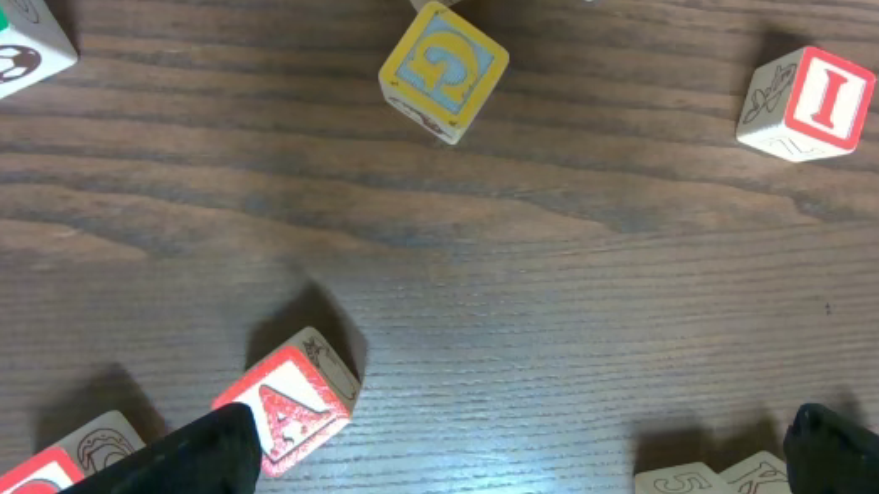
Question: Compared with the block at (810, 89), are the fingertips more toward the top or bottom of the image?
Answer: bottom

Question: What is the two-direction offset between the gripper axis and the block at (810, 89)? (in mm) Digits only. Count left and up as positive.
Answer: (-102, 37)

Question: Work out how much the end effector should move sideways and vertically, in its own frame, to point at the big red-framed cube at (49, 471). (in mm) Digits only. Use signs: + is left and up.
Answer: (130, -52)

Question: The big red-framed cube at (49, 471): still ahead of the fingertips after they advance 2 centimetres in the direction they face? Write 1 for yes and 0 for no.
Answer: 1

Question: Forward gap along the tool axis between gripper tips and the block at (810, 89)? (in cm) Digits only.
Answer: 12.2

